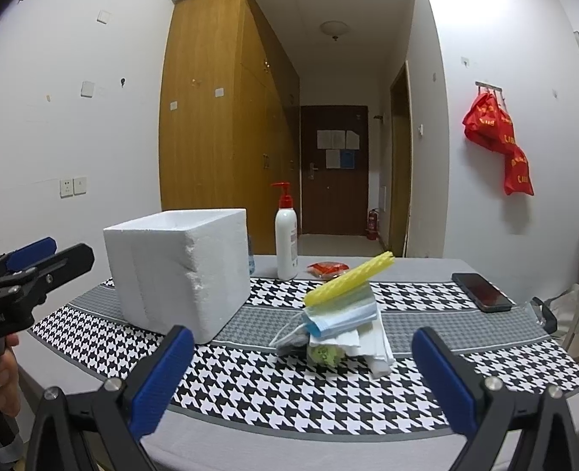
Q: Judging from the image, how far is the surface at (160, 178) from the surface at (306, 152)? Answer in metres. Round it.
A: 2.7m
Q: How much distance separates the camera from the surface at (417, 136)? Answer in metres. Round it.
A: 1.8m
Q: Camera distance of the surface at (311, 140)? Answer in metres. Round it.
A: 3.9m
Q: For this image, determine the depth of the surface at (131, 234). Answer in metres. Round it.
A: 0.3m
Q: is the surface at (321, 234) closer than 6m to the camera
Answer yes or no.
A: yes
